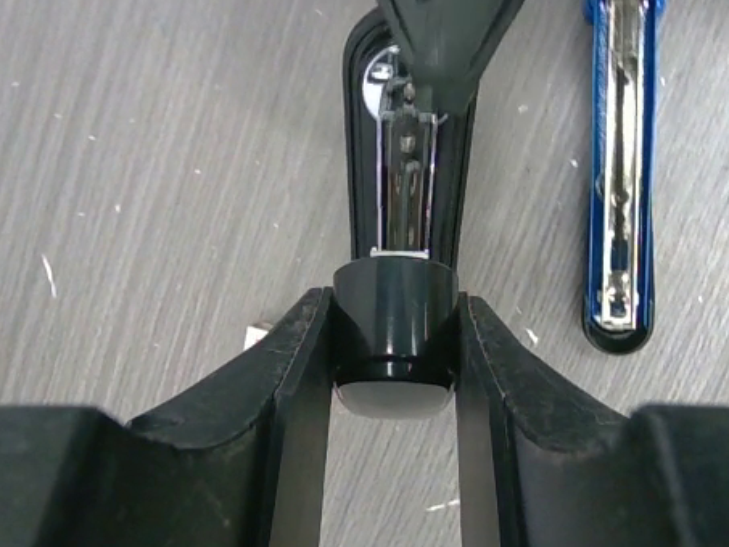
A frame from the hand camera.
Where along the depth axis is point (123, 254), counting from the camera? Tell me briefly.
I'd say 35.1 cm.
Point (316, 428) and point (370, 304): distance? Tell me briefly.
That's roughly 2.7 cm.
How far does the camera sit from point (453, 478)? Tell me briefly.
About 29.9 cm.
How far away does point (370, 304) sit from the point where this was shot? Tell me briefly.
Depth: 13.1 cm.
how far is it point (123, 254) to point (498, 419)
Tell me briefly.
30.6 cm
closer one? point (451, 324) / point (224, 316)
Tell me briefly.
Looks like point (451, 324).
